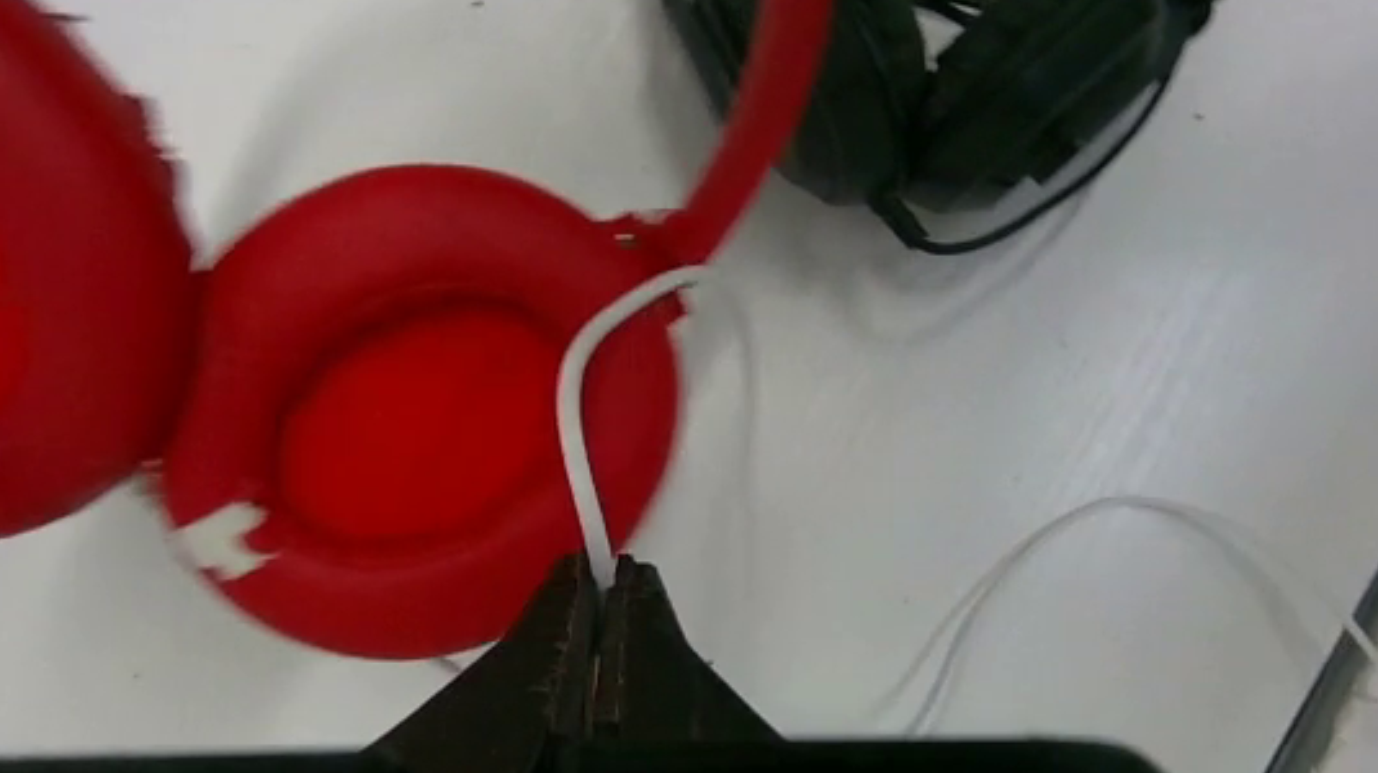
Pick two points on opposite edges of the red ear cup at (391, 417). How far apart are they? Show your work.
Actual span ≈ 8.4 cm
Opposite edges: (327, 648), (461, 169)
Apparent span = √((461 − 327)² + (648 − 169)²) = 497 px
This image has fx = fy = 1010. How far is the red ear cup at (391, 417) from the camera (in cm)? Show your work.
Distance = focal length × actual span / apparent span = 1010 × 8.4 / 497 = 17.1 cm
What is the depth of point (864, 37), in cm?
25.5
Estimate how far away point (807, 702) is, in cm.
33.0
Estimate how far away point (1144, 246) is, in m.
0.327
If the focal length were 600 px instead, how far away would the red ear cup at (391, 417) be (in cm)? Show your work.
Distance = focal length × actual span / apparent span = 600 × 8.4 / 497 = 10.1 cm
